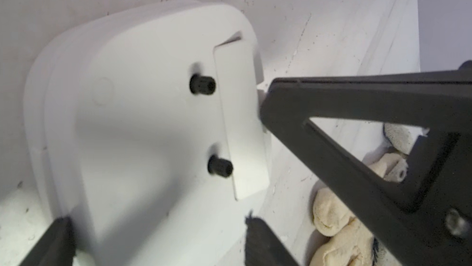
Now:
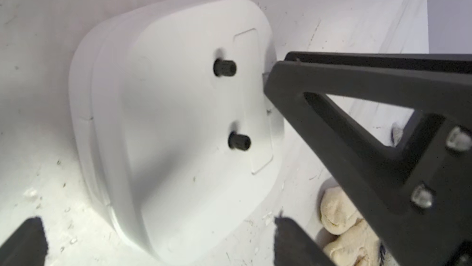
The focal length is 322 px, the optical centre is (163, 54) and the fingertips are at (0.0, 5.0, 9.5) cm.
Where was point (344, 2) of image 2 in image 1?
out of view
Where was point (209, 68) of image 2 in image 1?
[184, 86]
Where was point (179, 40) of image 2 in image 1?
[148, 56]
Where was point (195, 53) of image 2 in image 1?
[168, 70]
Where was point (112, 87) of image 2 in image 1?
[66, 114]
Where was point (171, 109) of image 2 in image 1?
[139, 135]
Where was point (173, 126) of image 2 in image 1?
[142, 155]
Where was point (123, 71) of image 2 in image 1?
[79, 96]
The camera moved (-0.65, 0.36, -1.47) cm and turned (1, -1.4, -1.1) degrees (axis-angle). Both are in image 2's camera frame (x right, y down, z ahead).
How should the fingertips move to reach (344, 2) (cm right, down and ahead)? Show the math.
Same point in image 1: out of view, so can't triangulate
Estimated depth ≈ 28.7 cm
Right of the camera ≈ 16.2 cm
Down from the camera ≈ -4.4 cm
Offset = (right, down, depth) - fingertips = (16.2, -4.4, 28.7) - (0.0, 5.0, 9.5) = (16.2, -9.4, 19.2) cm
Between the fingers? no
